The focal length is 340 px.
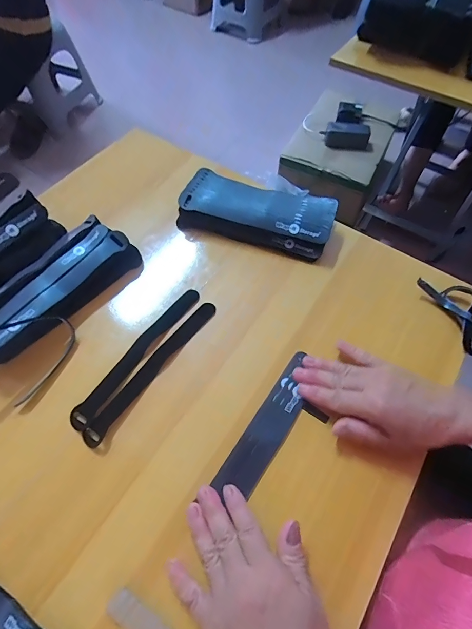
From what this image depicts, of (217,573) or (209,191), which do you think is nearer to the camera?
(217,573)

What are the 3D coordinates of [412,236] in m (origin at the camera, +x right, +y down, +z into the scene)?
(0.544, -0.241, 1.055)

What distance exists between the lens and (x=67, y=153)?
142.8cm

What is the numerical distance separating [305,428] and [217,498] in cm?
11.4

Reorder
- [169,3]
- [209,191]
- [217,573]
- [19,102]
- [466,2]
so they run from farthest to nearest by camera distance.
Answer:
[169,3] → [19,102] → [466,2] → [209,191] → [217,573]

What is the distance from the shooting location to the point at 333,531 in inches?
12.67

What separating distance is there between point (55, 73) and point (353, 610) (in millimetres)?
1959

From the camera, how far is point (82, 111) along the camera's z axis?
4.739ft

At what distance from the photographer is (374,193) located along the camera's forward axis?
1.359m

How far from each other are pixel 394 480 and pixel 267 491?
12.2 cm

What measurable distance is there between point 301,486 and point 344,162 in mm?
962

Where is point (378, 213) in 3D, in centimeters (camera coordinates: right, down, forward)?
(43.7, -31.1, 105.0)

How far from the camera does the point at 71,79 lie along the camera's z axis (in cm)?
148.3

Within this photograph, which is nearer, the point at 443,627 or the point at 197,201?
the point at 443,627

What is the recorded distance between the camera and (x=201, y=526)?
11.55 inches

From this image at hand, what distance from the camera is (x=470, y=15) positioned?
0.640 meters

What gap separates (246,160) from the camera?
1668mm

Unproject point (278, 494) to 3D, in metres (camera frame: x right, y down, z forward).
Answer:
(0.042, 0.180, 0.342)

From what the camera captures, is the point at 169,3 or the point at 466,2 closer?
the point at 466,2

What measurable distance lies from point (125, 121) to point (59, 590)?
1.757 m

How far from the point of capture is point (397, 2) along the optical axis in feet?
2.135

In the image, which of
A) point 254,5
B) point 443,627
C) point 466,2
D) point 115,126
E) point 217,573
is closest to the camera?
point 443,627

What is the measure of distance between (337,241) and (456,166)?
101.0 centimetres
